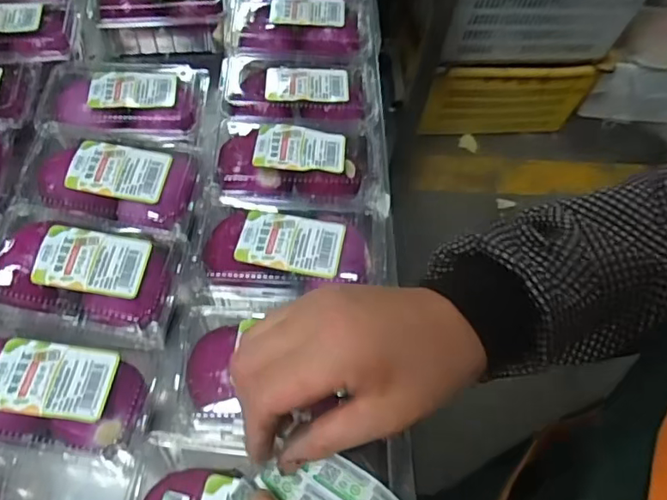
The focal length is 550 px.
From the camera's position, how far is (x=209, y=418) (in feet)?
1.340

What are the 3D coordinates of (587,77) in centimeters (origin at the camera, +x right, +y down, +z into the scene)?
(63.8, -43.7, 145.1)

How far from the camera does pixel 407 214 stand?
4.814 feet

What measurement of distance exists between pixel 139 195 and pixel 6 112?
7.71 inches

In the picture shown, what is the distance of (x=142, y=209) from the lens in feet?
1.650

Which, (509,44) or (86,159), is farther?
(509,44)

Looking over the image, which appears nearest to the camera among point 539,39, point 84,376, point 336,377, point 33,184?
point 336,377

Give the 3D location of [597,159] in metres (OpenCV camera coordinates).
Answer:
(0.727, -0.250, 1.591)

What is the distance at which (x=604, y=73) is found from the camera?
144.7 cm

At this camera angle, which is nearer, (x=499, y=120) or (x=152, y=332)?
(x=152, y=332)

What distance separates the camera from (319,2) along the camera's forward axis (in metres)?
0.659

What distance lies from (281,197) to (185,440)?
0.234 metres

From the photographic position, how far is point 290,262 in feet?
1.550

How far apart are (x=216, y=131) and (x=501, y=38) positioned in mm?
983

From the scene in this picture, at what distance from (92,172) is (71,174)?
1.8 cm

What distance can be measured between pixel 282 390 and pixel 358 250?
0.274 metres

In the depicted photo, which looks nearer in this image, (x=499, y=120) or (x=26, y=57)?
(x=26, y=57)

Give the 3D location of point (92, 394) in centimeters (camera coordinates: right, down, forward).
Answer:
(-18.0, 10.7, 40.2)

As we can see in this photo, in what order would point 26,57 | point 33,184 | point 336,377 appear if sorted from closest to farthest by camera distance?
point 336,377, point 33,184, point 26,57

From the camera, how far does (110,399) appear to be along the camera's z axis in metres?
0.422

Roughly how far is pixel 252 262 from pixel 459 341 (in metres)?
0.246

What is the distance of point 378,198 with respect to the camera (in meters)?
0.551

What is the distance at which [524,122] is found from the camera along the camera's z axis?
62.04 inches
